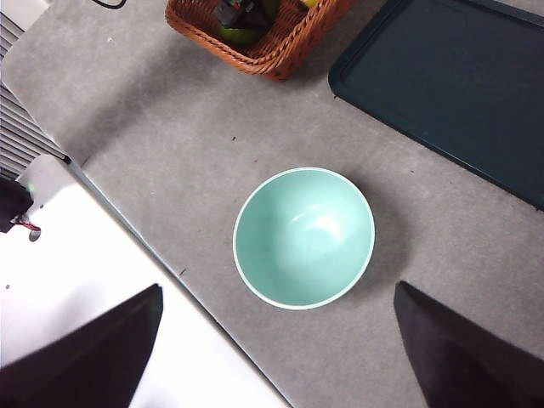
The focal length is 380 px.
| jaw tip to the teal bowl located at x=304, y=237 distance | 9.5in |
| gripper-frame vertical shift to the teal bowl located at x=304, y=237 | 3.6in down |
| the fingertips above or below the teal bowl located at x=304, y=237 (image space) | below |
